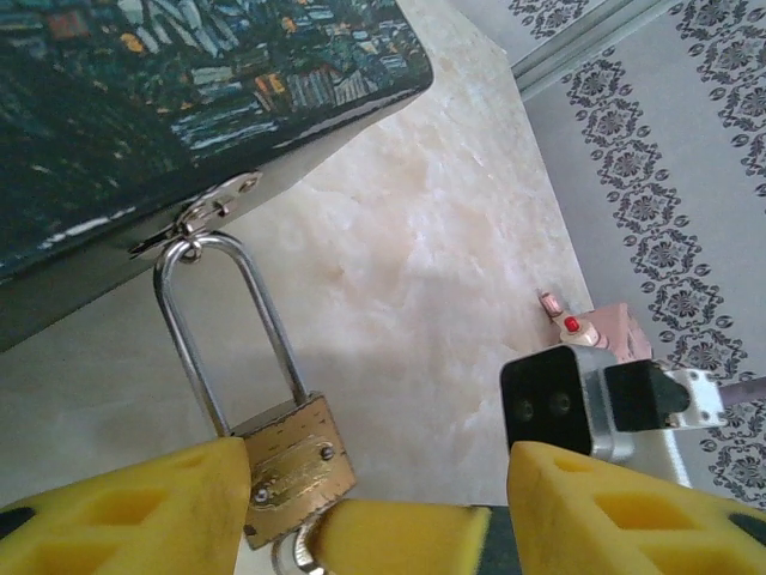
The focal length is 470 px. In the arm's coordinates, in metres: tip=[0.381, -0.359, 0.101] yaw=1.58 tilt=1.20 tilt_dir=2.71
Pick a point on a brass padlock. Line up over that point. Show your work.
Brass padlock: at (287, 461)
Spot straight below the gripper: (276, 482)
Gap right in the picture ≈ 0.002 m
Gap up in the picture ≈ 0.005 m
Picture right, in the arm's axes = (cos(yaw), sin(yaw)) = (cos(1.58), sin(1.58)) = (-0.009, 1.000)
Picture up, in the arm's axes = (-sin(yaw), cos(yaw)) = (-1.000, -0.009)
Move = gap right · picture right + gap up · picture up = 0.002 · (-0.009, 1.000) + 0.005 · (-1.000, -0.009) = (-0.005, 0.002) m
Goal = tip + move = (0.381, -0.359) + (-0.005, 0.002) = (0.376, -0.357) m
Length of the move = √((-0.005)² + 0.002²) = 0.005 m
Lined up before the move (within 0.02 m)? 0.005 < 0.02, so yes
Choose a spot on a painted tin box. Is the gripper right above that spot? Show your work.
Painted tin box: at (180, 108)
Spot straight below the gripper: (276, 482)
Gap right in the picture ≈ -0.057 m
Gap up in the picture ≈ 0.053 m
Picture right, in the arm's axes = (cos(yaw), sin(yaw)) = (cos(1.58), sin(1.58)) = (-0.009, 1.000)
Picture up, in the arm's axes = (-sin(yaw), cos(yaw)) = (-1.000, -0.009)
Move = gap right · picture right + gap up · picture up = -0.057 · (-0.009, 1.000) + 0.053 · (-1.000, -0.009) = (-0.052, -0.057) m
Goal = tip + move = (0.381, -0.359) + (-0.052, -0.057) = (0.329, -0.416) m
Length of the move = √((-0.052)² + (-0.057)²) = 0.077 m
Lined up (within 0.02 m)? 0.077 ≥ 0.02, so no
